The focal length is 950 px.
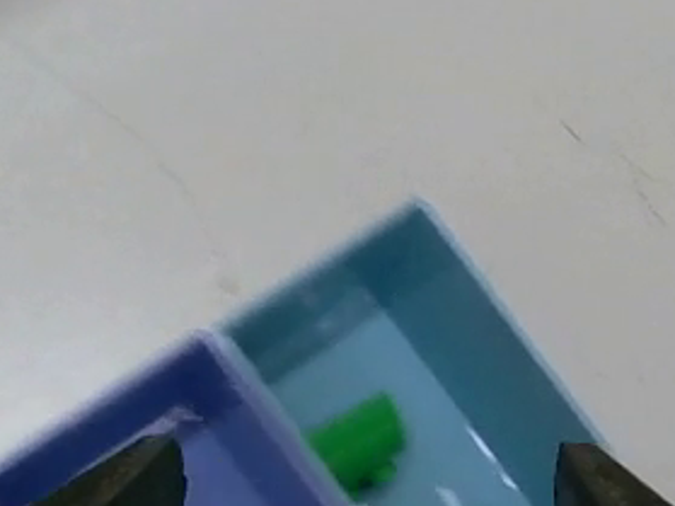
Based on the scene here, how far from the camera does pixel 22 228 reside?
33.0 centimetres

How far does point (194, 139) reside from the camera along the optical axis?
1.163 feet

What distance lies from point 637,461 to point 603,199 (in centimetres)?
10.6

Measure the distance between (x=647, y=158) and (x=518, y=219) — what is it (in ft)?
0.220

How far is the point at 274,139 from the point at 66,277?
0.299 ft

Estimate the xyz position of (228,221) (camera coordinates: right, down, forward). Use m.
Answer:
(-0.038, -0.011, 0.345)

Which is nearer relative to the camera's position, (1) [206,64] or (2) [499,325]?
(2) [499,325]

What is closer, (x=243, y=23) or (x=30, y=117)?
(x=30, y=117)

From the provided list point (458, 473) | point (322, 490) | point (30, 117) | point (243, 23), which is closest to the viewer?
point (322, 490)

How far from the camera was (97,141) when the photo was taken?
347mm

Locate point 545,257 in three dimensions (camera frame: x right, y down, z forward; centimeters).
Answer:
(8.1, 0.2, 36.6)

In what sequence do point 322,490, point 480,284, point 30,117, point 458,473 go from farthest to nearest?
1. point 30,117
2. point 458,473
3. point 480,284
4. point 322,490

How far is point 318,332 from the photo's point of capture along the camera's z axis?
33.2cm

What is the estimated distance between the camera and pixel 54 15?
36.2 centimetres

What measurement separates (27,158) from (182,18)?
81 mm

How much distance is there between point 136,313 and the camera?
1.072 feet

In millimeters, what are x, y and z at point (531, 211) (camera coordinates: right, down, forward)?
(76, -16, 372)

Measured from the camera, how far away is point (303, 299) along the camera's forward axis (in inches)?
11.59

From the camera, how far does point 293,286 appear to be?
270mm

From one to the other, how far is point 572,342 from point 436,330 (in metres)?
0.069

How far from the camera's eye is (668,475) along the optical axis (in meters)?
0.342

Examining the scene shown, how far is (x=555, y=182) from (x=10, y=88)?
20.5 cm

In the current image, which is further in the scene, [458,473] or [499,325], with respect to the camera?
[458,473]
